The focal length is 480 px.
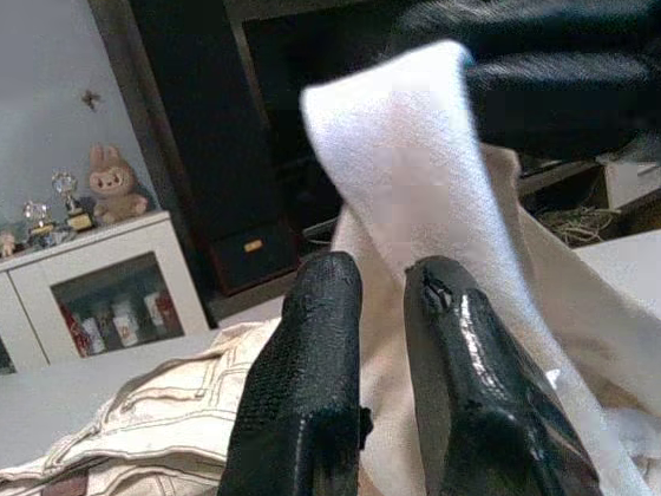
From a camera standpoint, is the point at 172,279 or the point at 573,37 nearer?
the point at 573,37

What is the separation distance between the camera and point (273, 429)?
5.9cm

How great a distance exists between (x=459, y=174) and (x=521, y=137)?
0.027 metres

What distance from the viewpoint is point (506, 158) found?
0.395 feet

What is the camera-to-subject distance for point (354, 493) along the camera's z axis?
0.067 metres

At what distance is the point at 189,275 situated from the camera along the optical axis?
1278 mm

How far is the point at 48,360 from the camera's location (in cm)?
114.3

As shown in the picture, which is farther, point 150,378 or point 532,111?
point 150,378

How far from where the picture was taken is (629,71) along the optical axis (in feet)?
0.322

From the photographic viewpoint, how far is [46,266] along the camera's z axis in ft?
3.668

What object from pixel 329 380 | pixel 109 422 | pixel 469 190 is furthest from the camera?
pixel 109 422

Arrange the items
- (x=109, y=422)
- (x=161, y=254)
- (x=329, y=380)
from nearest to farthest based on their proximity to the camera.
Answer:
(x=329, y=380), (x=109, y=422), (x=161, y=254)

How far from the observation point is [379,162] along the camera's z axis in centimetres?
10.4

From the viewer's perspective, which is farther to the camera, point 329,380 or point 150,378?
point 150,378

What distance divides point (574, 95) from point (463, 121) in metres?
0.029

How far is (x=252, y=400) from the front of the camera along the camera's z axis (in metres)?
0.064

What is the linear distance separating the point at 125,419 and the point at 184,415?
69 mm

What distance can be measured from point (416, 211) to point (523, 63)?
4.2 centimetres

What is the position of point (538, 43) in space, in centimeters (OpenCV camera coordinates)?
(4.8, -4.7, 10.8)

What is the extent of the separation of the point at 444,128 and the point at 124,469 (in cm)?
36.9

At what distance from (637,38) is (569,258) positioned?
80 mm

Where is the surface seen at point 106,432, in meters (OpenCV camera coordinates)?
(-0.180, 0.149, 0.385)

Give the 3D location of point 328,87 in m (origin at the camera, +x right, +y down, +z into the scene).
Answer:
(-0.001, -0.039, 0.115)
